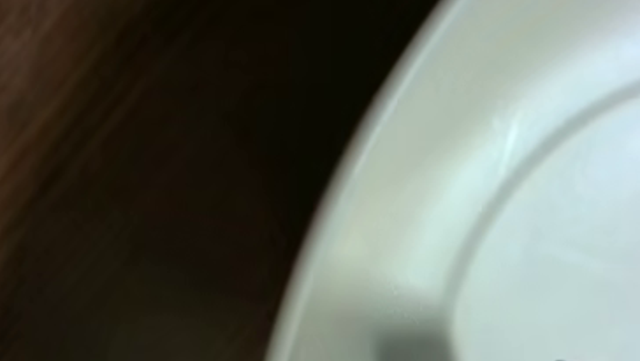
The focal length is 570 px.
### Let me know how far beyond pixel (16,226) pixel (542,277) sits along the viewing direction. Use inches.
1.0in

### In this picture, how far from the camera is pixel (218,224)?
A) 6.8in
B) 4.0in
B

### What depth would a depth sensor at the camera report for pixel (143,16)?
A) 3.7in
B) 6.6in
A

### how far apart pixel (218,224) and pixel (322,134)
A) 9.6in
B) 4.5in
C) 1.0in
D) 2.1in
C

